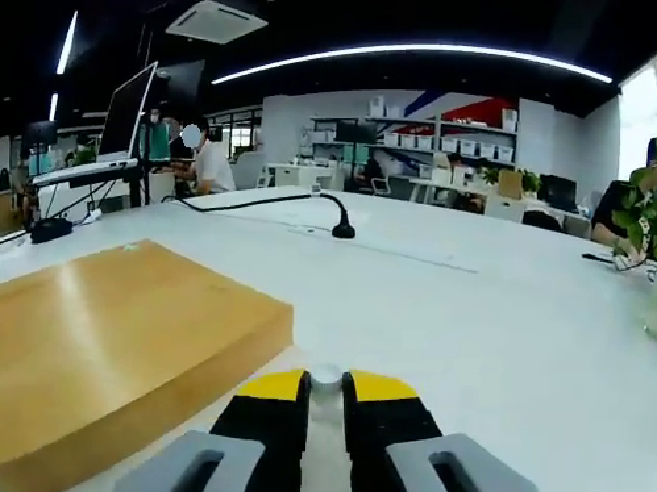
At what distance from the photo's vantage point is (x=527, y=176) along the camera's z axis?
2.27 metres

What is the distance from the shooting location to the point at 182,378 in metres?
0.10

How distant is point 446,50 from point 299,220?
3.67 m

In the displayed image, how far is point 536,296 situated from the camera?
250 millimetres

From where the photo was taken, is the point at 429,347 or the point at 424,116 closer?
the point at 429,347

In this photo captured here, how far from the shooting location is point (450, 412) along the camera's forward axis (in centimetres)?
11.8

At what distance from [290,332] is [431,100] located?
534.4cm

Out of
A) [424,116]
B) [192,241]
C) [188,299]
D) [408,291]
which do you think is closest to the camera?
[188,299]

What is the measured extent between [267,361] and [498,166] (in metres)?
4.86

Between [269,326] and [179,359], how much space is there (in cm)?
5.6

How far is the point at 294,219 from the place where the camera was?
0.53 m

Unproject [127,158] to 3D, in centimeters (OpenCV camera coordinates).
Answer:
(-43.9, -19.1, 46.7)

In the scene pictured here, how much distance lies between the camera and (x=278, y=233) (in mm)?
431

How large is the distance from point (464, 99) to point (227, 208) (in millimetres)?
5071

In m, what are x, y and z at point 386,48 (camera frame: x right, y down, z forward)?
(0.765, -2.617, 2.929)

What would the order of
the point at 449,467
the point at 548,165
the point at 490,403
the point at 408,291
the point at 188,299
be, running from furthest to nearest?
the point at 548,165, the point at 408,291, the point at 188,299, the point at 490,403, the point at 449,467

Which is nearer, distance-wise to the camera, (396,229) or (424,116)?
(396,229)

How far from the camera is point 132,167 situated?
489 mm

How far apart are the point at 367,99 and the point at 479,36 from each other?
2689mm

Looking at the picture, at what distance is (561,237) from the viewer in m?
0.62

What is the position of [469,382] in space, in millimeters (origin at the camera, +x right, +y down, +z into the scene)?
(86, 83, 139)

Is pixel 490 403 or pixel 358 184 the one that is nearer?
pixel 490 403

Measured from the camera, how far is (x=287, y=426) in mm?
65
